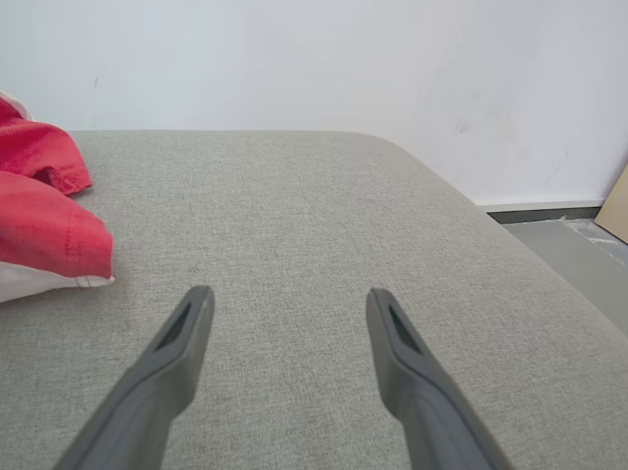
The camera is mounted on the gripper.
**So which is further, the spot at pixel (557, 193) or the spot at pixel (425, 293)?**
The spot at pixel (557, 193) sits farther back.

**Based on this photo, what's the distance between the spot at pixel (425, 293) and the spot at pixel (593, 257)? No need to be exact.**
Estimated: 94 centimeters.

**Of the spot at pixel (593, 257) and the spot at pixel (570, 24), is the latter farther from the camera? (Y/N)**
N

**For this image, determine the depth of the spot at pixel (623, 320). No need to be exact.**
The depth is 78 centimeters.

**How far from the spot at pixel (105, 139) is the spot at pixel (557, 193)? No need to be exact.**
I'd say 108 centimeters.

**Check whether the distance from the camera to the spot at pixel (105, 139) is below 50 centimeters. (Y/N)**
Y

